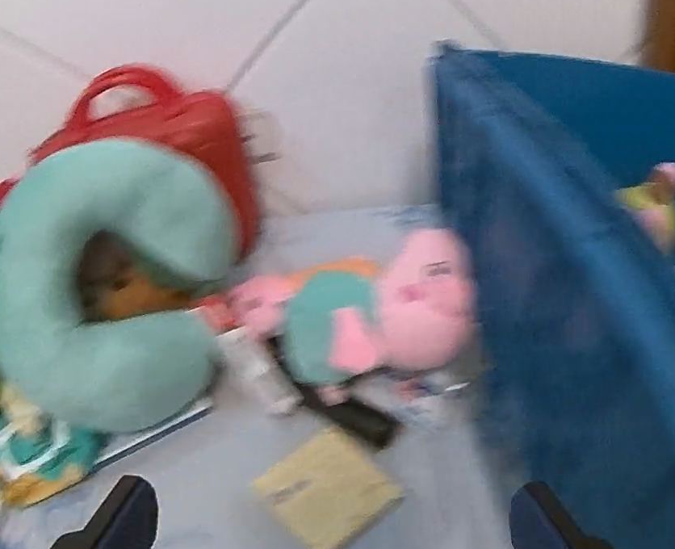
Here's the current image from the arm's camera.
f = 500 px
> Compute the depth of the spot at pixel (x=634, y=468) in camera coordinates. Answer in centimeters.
17.4 cm
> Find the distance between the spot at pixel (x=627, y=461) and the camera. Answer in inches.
7.1 in
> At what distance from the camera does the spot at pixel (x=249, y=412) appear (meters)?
0.498 m
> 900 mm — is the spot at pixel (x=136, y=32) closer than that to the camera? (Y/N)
Y
